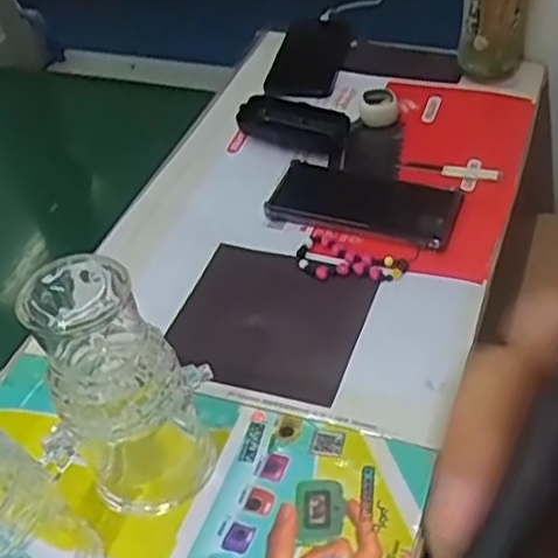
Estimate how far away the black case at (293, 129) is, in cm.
72.5
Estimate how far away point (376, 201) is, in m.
0.652
